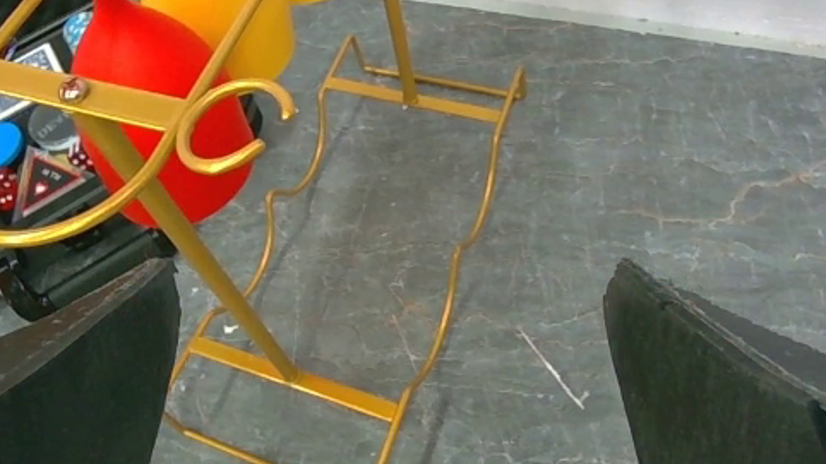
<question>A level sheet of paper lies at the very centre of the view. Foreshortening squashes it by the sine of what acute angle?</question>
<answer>~60°</answer>
